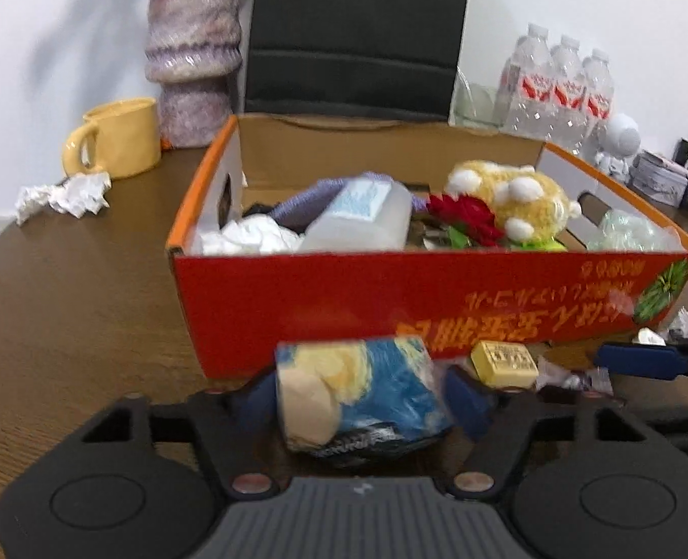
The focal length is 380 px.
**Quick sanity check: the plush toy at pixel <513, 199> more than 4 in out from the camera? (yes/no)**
yes

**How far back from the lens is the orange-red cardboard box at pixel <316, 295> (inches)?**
Depth: 5.6 in.

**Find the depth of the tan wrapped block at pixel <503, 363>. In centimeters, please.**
About 16.7 cm.

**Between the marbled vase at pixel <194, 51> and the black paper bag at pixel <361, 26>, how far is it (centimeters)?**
approx 20.1 cm

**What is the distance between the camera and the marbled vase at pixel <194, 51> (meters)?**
That's 0.368 m.

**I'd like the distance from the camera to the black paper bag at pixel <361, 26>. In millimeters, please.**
Estimated at 370 mm.

